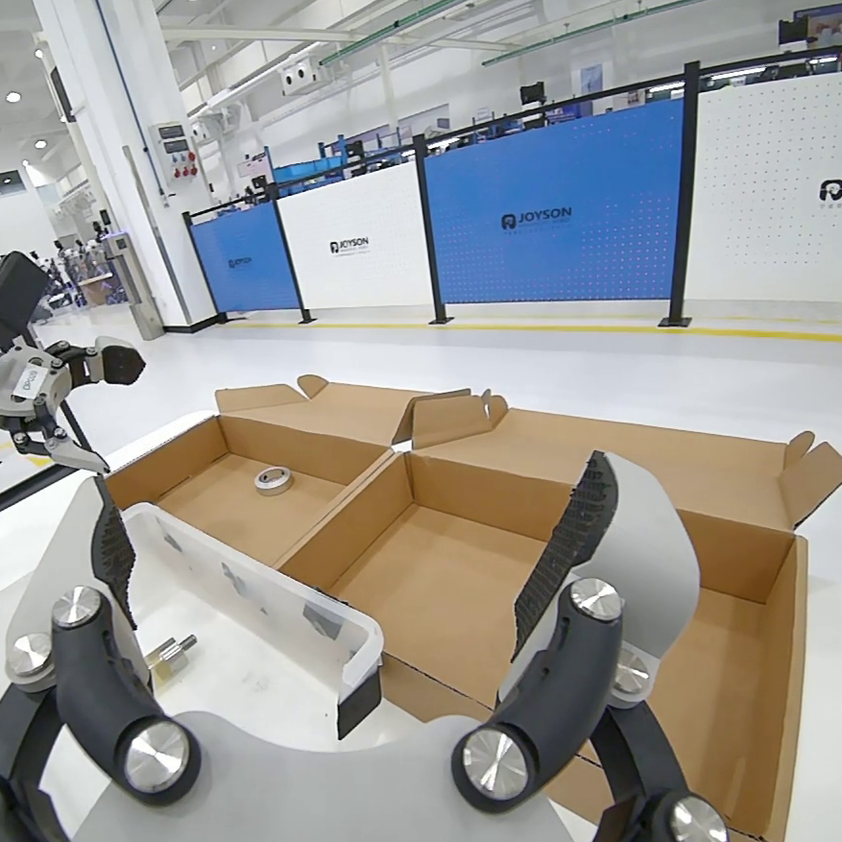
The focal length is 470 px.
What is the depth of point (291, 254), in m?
3.687
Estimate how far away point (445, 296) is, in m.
3.166
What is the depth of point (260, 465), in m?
0.668
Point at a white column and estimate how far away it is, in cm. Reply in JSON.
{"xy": [113, 116], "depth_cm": 346.4}
